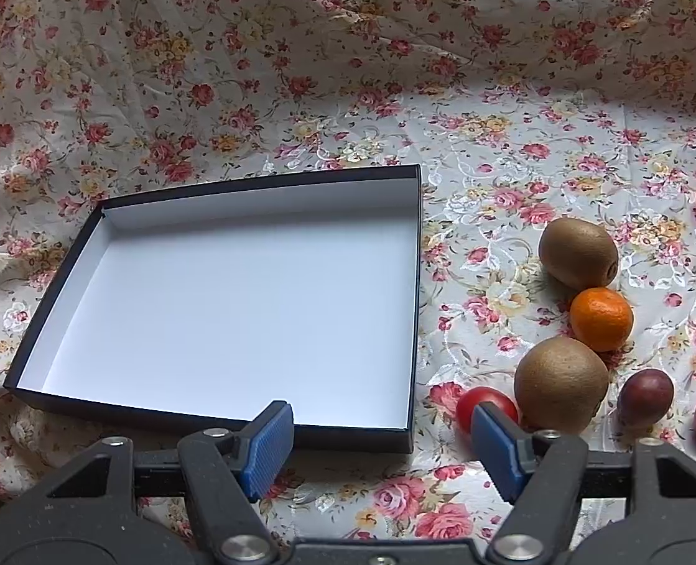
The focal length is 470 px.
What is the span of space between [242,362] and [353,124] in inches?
11.70

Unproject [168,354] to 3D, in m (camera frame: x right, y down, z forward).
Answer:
(-0.140, 0.054, 0.339)

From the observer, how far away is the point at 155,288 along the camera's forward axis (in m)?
0.388

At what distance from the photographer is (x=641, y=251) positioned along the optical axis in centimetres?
31.2

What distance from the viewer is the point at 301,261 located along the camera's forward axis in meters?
0.372

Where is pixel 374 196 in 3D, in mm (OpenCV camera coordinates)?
(21, -72, 384)

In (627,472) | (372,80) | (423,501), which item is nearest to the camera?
(627,472)

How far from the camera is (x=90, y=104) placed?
42.7cm

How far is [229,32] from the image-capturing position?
0.454 m

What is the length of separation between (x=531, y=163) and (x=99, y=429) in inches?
17.20

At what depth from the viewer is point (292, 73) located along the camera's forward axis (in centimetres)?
49.3

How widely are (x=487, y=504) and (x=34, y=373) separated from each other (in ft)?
1.212

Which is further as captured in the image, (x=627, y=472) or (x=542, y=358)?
(x=542, y=358)

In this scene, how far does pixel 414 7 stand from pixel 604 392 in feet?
1.448

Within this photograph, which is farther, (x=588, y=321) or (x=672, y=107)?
(x=672, y=107)

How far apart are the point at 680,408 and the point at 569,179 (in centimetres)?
22.3

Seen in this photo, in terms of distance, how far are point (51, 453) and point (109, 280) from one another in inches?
6.84

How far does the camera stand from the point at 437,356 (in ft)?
0.973

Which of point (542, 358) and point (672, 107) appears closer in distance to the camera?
point (542, 358)

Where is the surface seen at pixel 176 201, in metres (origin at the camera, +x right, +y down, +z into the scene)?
(-0.162, -0.077, 0.416)

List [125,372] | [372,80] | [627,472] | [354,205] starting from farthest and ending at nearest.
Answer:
[372,80]
[354,205]
[125,372]
[627,472]

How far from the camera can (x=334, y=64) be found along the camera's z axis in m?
0.497

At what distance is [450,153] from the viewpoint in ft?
1.398
